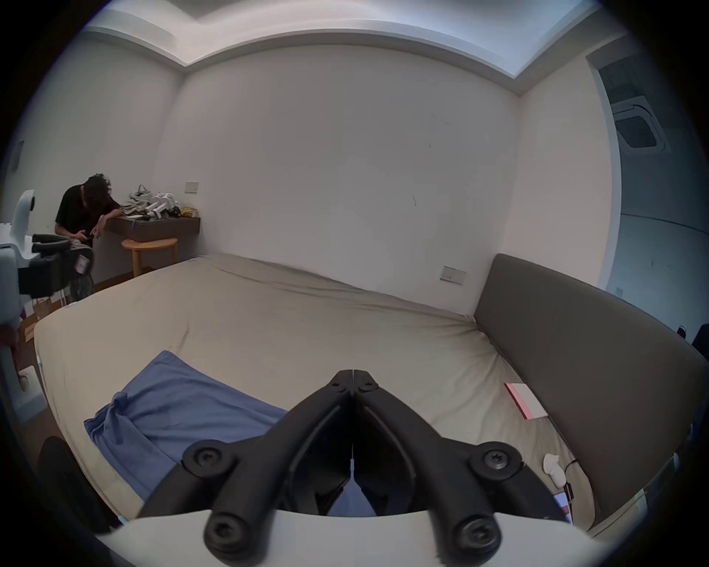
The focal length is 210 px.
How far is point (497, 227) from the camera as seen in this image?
119.0cm

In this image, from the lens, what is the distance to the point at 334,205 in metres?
1.286

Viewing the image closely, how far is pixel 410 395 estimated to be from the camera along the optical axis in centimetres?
56.9

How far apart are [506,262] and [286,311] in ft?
4.180

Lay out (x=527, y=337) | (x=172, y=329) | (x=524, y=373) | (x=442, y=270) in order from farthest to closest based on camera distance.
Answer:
(x=442, y=270) > (x=527, y=337) > (x=524, y=373) > (x=172, y=329)

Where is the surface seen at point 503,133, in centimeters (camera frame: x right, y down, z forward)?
(106.5, -107.7, 99.0)

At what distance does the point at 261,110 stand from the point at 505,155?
181.3cm

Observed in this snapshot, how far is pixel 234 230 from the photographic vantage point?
1.401 meters

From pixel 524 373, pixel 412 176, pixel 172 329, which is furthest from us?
pixel 412 176

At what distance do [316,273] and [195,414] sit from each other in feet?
3.835

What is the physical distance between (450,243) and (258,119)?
165.6 centimetres

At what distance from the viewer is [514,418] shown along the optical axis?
0.481 m

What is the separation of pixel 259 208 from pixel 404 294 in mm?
1193

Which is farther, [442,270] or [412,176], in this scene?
[442,270]

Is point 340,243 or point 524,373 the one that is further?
point 340,243

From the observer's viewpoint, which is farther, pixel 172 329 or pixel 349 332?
pixel 349 332

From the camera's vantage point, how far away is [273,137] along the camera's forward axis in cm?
117.7

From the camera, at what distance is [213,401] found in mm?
371

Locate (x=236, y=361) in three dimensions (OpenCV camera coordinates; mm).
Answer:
(-349, 228, 527)

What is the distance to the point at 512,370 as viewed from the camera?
77.0cm

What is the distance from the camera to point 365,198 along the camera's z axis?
1.255 m

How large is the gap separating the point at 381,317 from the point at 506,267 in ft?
2.726

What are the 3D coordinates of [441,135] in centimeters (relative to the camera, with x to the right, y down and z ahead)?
(57.4, -97.6, 107.7)
